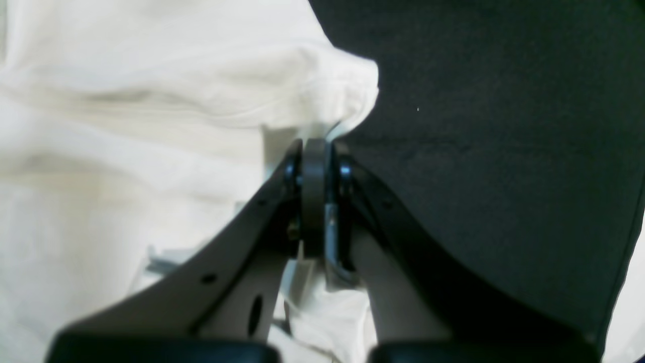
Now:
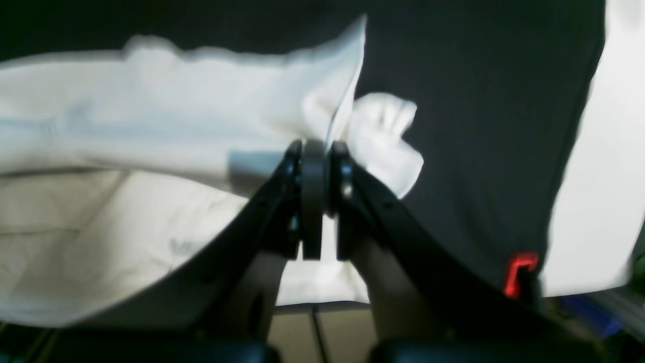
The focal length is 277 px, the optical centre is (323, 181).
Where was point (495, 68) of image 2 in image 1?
[541, 172]
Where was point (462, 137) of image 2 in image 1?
[504, 259]
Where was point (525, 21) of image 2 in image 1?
[578, 107]
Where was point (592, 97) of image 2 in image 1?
out of view
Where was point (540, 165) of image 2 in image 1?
[609, 267]
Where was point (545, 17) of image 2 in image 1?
[605, 97]
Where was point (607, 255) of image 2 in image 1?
out of view
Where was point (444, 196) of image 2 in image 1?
hidden
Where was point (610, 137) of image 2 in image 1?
out of view
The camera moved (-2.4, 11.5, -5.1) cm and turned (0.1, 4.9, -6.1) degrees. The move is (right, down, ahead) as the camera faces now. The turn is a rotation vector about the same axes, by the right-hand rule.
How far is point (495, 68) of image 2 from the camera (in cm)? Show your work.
In image 1: (541, 172)
Lens distortion: small
Without the rotation = (541, 172) rotated by (-0.1, -4.9, 6.1) degrees = (505, 194)
Shift in y = 194 − 68 = 126 px
Pixels from centre = 194 − 181 = 13 px
Depth = (focal length × move down − pixels from centre × move ahead) ÷ shift = (277 × 11.5 − 13 × (-5.1)) ÷ 126 = (3185.5 − (-66.3)) ÷ 126 = 3251.8 ÷ 126 = 25.8 cm
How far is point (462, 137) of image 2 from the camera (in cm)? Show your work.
In image 1: (504, 259)
Lens distortion: small
Without the rotation = (504, 259) rotated by (-0.1, -4.9, 6.1) degrees = (463, 272)
Shift in y = 272 − 137 = 135 px
Pixels from centre = 272 − 181 = 91 px
Depth = (focal length × move down − pixels from centre × move ahead) ÷ shift = (277 × 11.5 − 91 × (-5.1)) ÷ 135 = (3185.5 − (-464.1)) ÷ 135 = 3649.6 ÷ 135 = 27.0 cm
